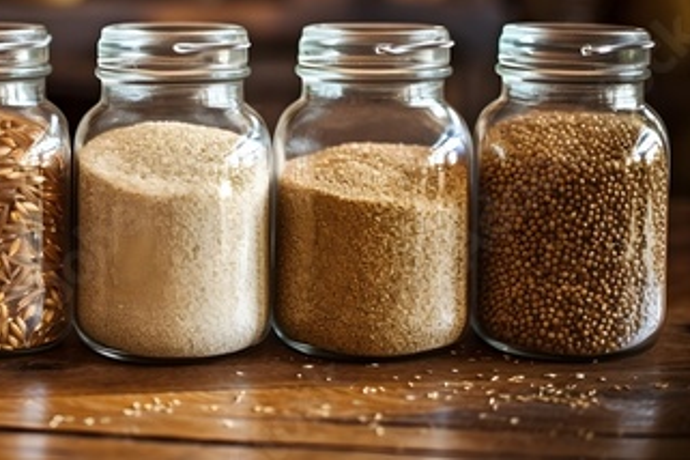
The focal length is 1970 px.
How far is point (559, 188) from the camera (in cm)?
76.1
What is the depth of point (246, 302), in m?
0.770
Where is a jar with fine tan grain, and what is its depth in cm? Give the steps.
Pixel: (372, 196)
Endpoints: (368, 355), (377, 24)
Size in pixels = √((377 − 368)² + (355 − 24)²) = 331 px
Real size ≈ 13.0 cm
Depth = focal length × real size ÷ size in pixels = 1970 × 13.0 ÷ 331 = 77.4 cm
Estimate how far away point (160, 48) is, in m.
0.766
